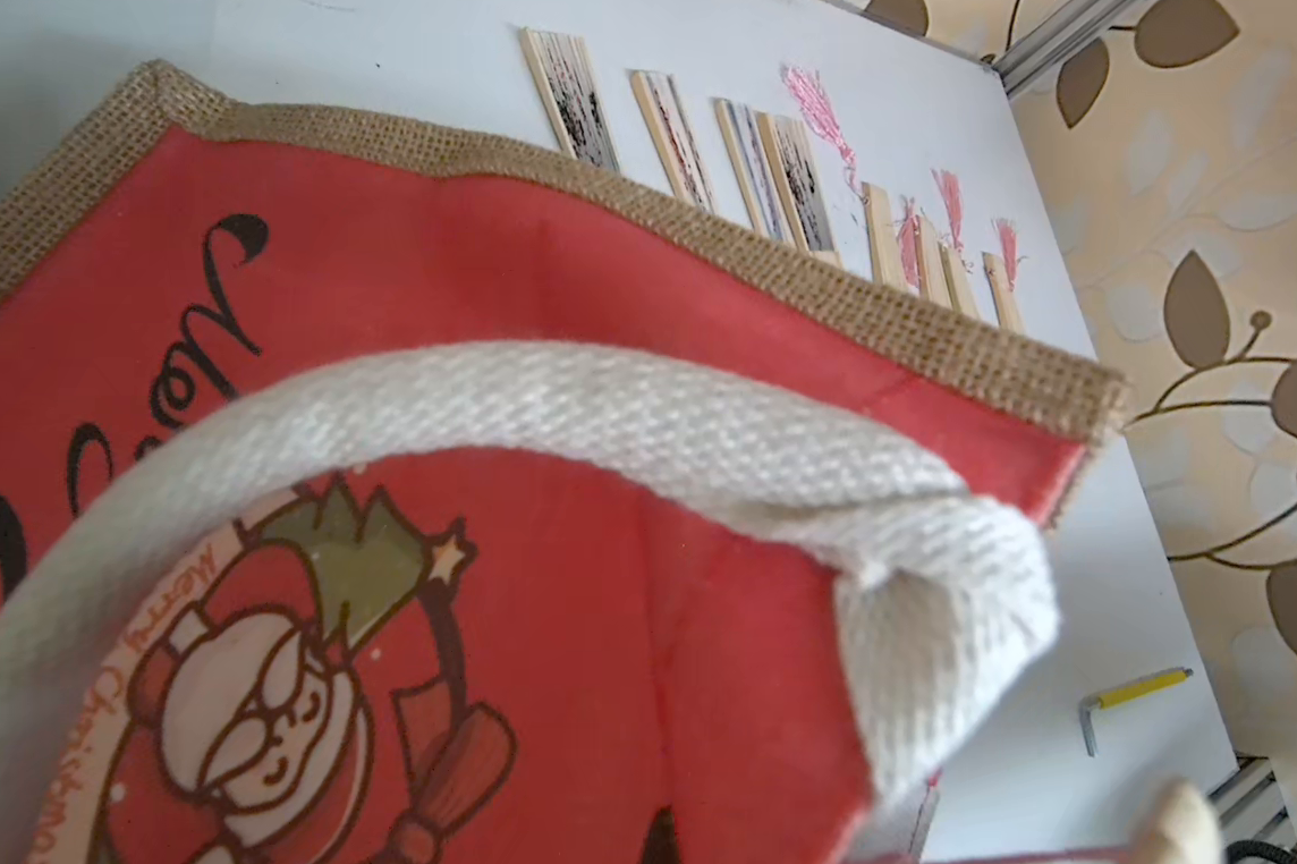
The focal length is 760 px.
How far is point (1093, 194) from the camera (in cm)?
83.5
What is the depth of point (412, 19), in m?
0.426
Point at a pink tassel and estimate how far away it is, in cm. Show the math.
Position in the image: (805, 85)
Edges: (795, 67), (861, 190)
Apparent size = sqrt((861 - 795)^2 + (190 - 67)^2) = 140 px
Physical size ≈ 11.0 cm
Distance = focal length * physical size / apparent size = 760 * 11.0 / 140 = 59.7 cm
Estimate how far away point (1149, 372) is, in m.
0.793
